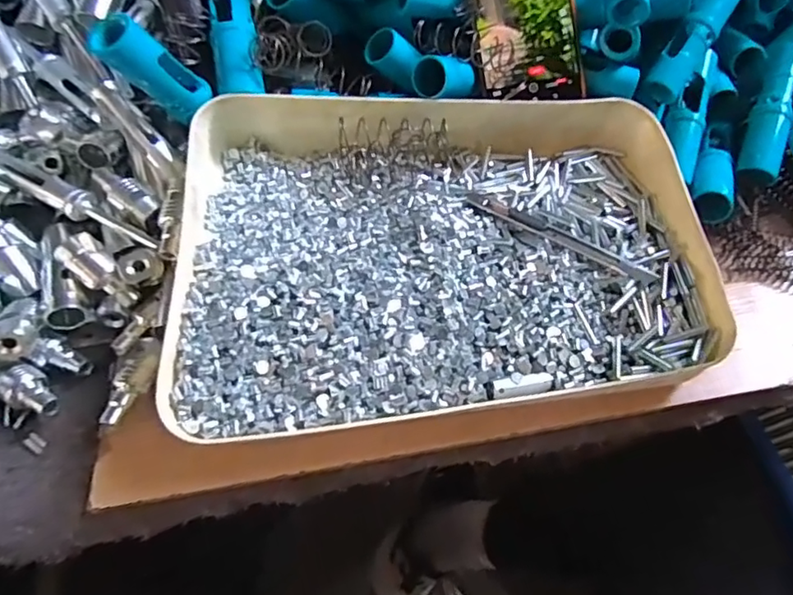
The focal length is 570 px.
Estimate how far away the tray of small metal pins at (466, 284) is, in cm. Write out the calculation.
Edge pixels: (165, 352), (692, 281)
Actual size parallel to the image plane ≈ 34.6 cm
Apparent size = √((692 - 165)² + (352 - 281)²) = 532 px
Distance = focal length × actual size / apparent size = 570 × 34.6 / 532 = 37.1 cm
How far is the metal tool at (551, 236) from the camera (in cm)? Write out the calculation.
Edge pixels: (466, 198), (658, 279)
Actual size parallel to the image plane ≈ 14.3 cm
Apparent size = √((658 - 466)² + (279 - 198)²) = 208 px
Distance = focal length × actual size / apparent size = 570 × 14.3 / 208 = 39.2 cm
